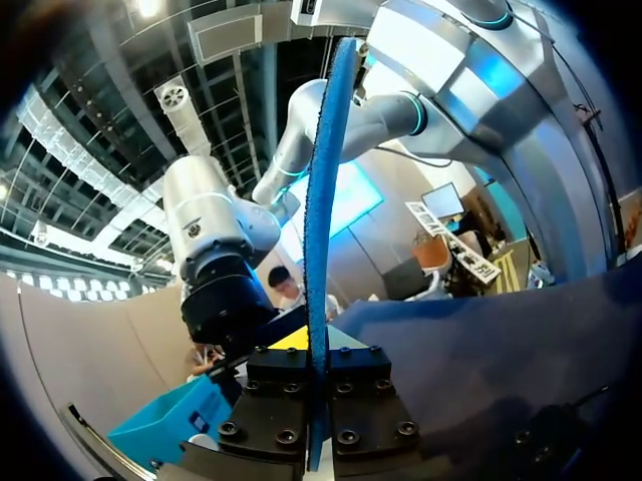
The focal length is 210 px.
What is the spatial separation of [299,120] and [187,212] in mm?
299

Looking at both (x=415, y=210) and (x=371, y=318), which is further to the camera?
(x=415, y=210)

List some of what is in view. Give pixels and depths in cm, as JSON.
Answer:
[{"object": "insole", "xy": [321, 221], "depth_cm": 7.1}]

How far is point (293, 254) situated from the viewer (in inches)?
83.20

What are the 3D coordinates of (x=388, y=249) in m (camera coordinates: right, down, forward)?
(0.720, 0.037, 2.129)

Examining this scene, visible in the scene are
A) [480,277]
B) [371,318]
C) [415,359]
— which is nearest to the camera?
[415,359]

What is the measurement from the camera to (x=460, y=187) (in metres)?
2.308

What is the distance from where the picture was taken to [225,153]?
15.492 ft

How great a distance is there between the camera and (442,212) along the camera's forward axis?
2.251m

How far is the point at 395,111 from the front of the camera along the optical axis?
382mm

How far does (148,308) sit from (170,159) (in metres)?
3.155

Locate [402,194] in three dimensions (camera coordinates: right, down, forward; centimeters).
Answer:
(102.5, -62.3, 242.1)

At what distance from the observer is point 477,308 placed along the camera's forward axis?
0.974ft

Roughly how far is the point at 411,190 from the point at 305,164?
2.417m

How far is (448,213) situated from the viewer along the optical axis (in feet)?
7.112

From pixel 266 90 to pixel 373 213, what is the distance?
3450 mm

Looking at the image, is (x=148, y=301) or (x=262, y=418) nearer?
(x=262, y=418)

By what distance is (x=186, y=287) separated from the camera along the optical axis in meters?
0.217
